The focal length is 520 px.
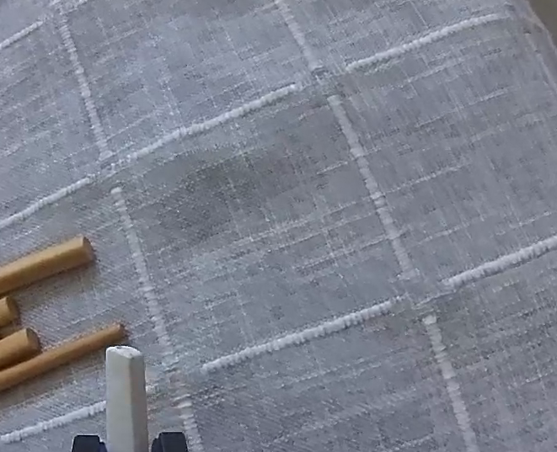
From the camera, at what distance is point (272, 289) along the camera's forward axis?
17.1 centimetres

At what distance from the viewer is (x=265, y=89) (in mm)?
188

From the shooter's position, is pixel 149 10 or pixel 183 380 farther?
pixel 149 10

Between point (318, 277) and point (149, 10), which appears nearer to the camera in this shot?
point (318, 277)

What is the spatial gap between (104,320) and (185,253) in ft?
0.107

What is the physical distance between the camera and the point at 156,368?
169 millimetres

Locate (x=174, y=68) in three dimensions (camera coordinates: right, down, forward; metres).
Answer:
(-0.034, -0.054, 0.196)

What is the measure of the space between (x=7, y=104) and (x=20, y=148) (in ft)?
0.069

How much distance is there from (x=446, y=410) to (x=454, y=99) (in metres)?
0.091

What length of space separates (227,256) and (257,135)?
0.039 metres

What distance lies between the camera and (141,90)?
0.195 m

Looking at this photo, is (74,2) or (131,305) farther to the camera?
(74,2)

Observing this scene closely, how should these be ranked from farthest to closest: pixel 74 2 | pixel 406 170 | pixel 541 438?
pixel 74 2 → pixel 406 170 → pixel 541 438

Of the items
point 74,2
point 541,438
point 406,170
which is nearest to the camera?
point 541,438

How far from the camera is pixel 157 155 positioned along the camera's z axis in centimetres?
18.7

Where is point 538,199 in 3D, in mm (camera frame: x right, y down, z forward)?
(78, -9, 166)

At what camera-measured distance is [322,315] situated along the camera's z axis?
167 millimetres

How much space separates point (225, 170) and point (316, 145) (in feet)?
0.095

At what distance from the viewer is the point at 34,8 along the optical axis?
0.213m

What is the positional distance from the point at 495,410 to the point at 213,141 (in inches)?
4.55

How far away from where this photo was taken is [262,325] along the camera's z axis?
169mm

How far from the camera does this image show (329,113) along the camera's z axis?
183 mm

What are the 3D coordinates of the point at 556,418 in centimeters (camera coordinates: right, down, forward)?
(8.1, 5.0, 14.9)
